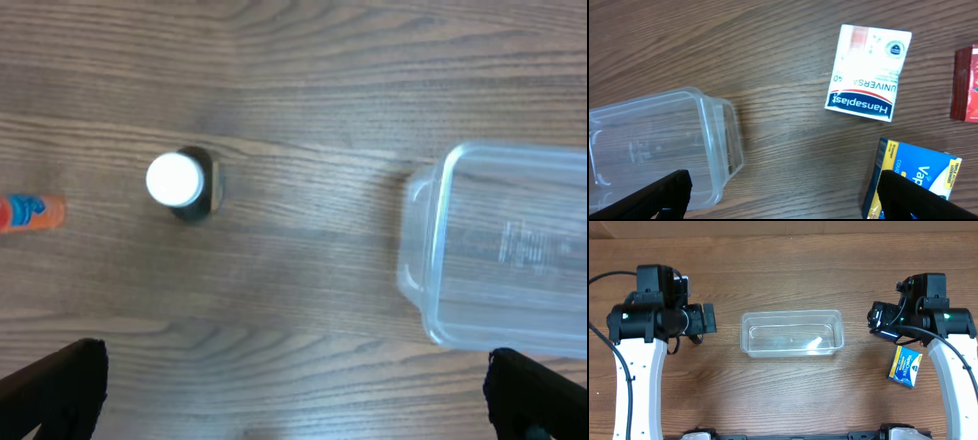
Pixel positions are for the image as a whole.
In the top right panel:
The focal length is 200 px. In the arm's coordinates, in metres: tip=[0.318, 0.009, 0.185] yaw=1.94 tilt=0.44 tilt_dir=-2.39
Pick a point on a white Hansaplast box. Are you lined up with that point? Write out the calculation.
White Hansaplast box: pixel (868, 73)
Going straight down, the gripper lands at: (805, 129)
Gap right in the picture ≈ 0.077 m
Gap up in the picture ≈ 0.073 m
Picture right, in the arm's axes = (cos(yaw), sin(yaw)) = (cos(1.94), sin(1.94)) = (-0.361, 0.933)
Picture up, in the arm's axes = (-sin(yaw), cos(yaw)) = (-0.933, -0.361)
Move = gap right × picture right + gap up × picture up = 0.077 × (-0.361, 0.933) + 0.073 × (-0.933, -0.361) = (-0.096, 0.045) m
Target = tip + move = (0.318, 0.009) + (-0.096, 0.045) = (0.222, 0.054) m
Length of the move = √((-0.096)² + 0.045²) = 0.106 m
Lined up (within 0.02 m)? 0.106 ≥ 0.02, so no
